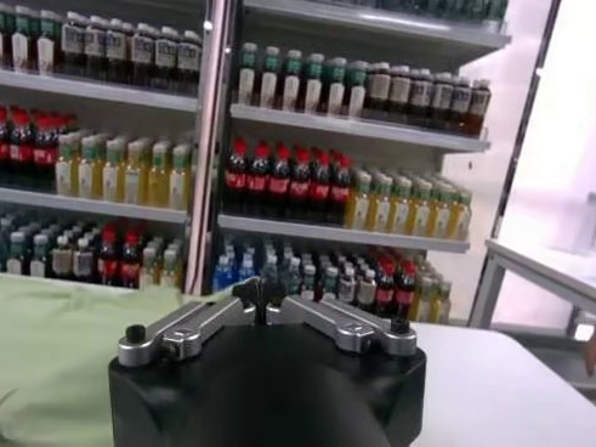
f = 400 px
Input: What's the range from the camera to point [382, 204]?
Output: 1.40 m
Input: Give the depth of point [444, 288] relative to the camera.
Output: 1.47 m
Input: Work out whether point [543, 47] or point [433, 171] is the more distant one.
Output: Point [433, 171]
